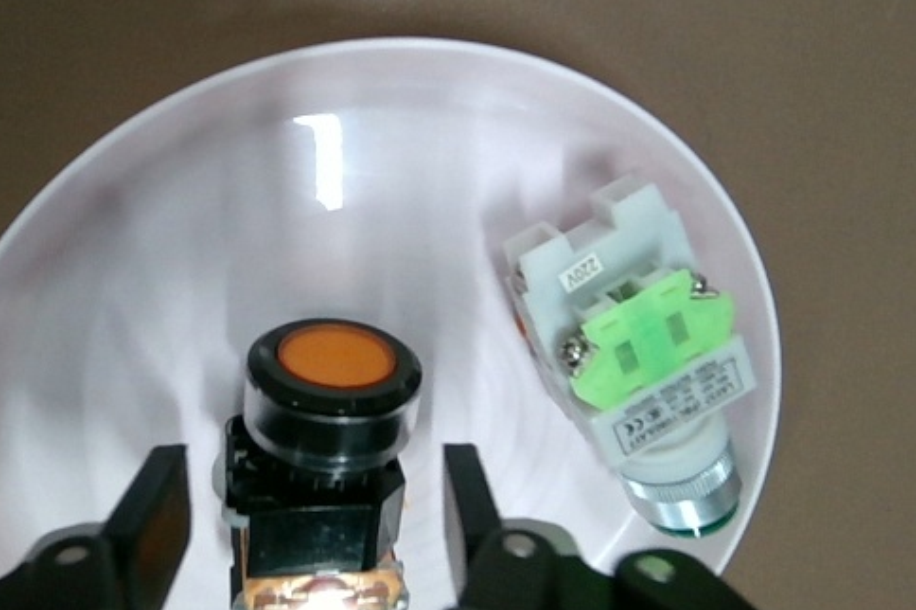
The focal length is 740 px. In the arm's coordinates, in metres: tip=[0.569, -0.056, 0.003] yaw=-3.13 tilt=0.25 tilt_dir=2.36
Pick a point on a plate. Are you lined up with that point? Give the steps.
Plate: at (351, 179)
Spot straight below the gripper: (313, 478)
Offset right in the image ~ 0.010 m
Offset up in the image ~ 0.067 m
Image right, in the arm's axes = (cos(yaw), sin(yaw)) = (cos(-3.13), sin(-3.13)) = (-1.000, -0.012)
Image up, in the arm's axes = (-sin(yaw), cos(yaw)) = (0.012, -1.000)
Move = offset right * image right + offset up * image up = 0.010 * (-1.000, -0.012) + 0.067 * (0.012, -1.000) = (-0.009, -0.067) m
New position = tip + move = (0.569, -0.056) + (-0.009, -0.067) = (0.560, -0.123) m
Length of the move = sqrt((-0.009)**2 + (-0.067)**2) = 0.068 m
Lined up (within 0.02 m)? 0.068 >= 0.02, so no
